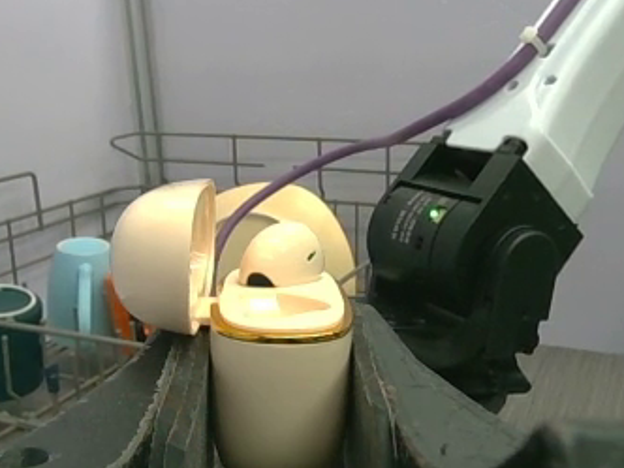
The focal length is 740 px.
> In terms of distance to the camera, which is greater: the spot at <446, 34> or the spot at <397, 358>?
The spot at <446, 34> is further.
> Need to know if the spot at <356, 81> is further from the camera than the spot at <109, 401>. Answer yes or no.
Yes
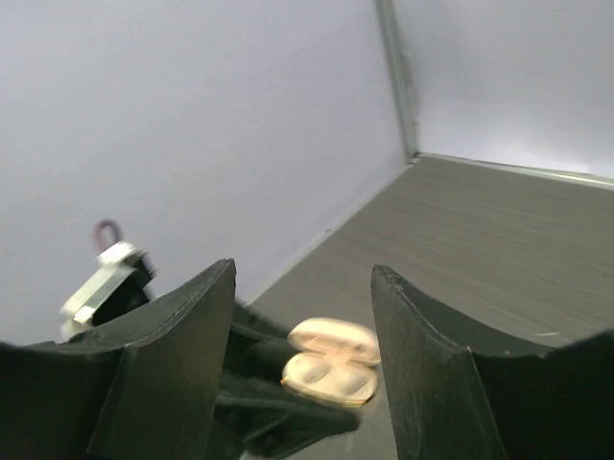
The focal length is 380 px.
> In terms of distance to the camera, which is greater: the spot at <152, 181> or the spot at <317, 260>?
The spot at <317, 260> is further.
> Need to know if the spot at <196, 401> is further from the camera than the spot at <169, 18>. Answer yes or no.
No
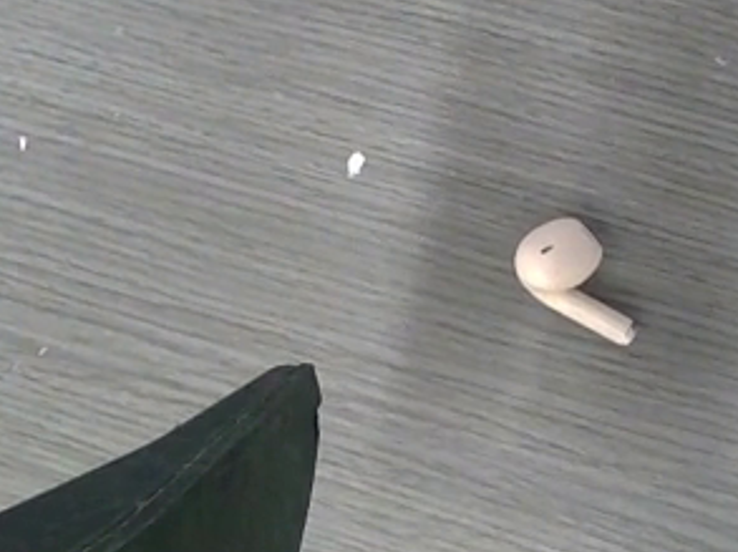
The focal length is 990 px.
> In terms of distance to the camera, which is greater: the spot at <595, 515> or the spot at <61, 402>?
The spot at <61, 402> is further.
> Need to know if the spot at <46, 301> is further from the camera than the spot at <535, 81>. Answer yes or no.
Yes
